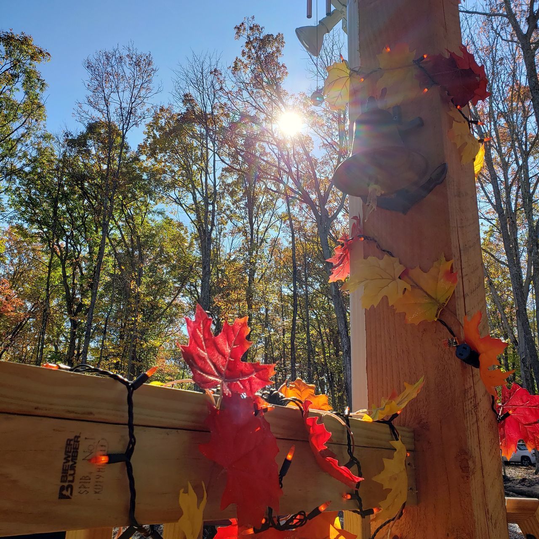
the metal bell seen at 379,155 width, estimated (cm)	14.2
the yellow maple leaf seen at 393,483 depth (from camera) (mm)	594
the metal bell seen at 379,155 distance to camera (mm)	730
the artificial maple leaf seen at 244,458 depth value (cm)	45.6
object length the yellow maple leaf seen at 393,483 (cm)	9.7
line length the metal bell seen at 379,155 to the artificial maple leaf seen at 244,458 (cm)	47.1
